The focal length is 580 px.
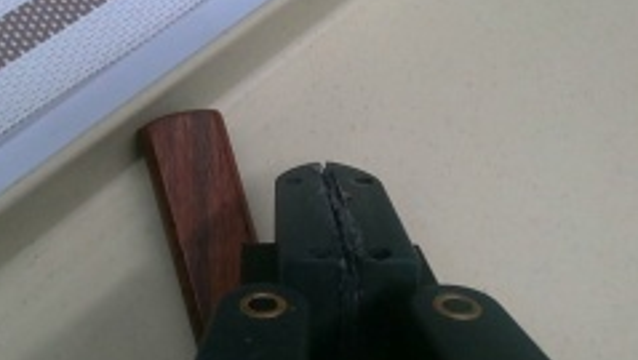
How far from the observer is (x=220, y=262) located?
102mm

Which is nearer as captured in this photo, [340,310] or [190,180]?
[340,310]

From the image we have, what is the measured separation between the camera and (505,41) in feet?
0.500

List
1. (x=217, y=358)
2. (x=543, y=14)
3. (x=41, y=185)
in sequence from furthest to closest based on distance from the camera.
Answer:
(x=543, y=14), (x=41, y=185), (x=217, y=358)

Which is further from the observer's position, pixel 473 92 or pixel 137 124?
pixel 473 92

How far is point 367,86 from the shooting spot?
137 mm

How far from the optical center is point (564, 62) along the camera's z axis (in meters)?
0.154

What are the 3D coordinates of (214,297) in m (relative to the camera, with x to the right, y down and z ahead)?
(-0.019, 0.021, 0.103)

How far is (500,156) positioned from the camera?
0.453 feet

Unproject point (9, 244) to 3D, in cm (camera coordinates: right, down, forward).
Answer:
(-5.6, 1.2, 10.1)

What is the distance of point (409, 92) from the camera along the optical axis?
0.139m

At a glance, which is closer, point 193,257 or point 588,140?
point 193,257

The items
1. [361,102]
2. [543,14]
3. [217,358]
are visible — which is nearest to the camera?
[217,358]

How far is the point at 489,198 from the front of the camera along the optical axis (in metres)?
0.133

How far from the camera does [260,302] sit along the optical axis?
71 millimetres

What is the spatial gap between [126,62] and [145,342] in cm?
6.2

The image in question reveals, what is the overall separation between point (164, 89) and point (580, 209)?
0.317 ft

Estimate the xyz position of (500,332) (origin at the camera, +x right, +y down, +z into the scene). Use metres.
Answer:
(0.020, 0.017, 0.068)

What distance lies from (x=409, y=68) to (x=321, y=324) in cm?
8.2

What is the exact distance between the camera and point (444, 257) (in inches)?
4.90

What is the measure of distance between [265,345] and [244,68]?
0.078m

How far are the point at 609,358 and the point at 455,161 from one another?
0.051 meters
